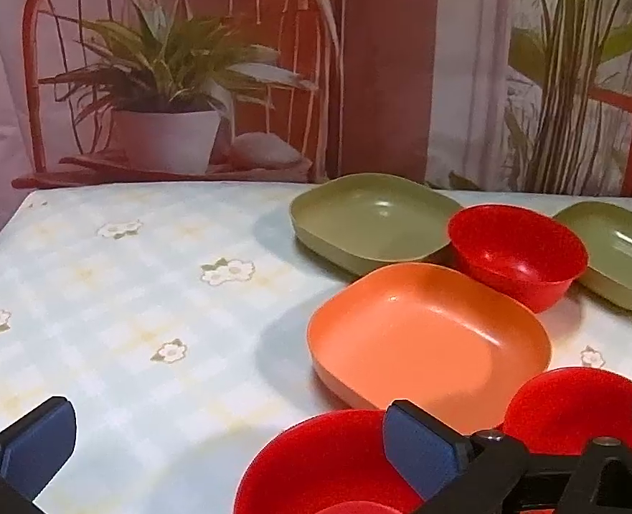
Is the point at (519, 342) more in the foreground than the point at (541, 411)?
=> No.
The point at (135, 54) and the point at (575, 430): which of them is farther from the lens?
=> The point at (135, 54).
Which is the more distant of the point at (4, 187) and the point at (367, 9)?
=> The point at (4, 187).
What depth does the camera see the point at (205, 115) at?
=> ~62.2 cm.
Please compute the straight-line distance between the point at (4, 187) and the point at (367, 9).
=> ~55.0 cm.
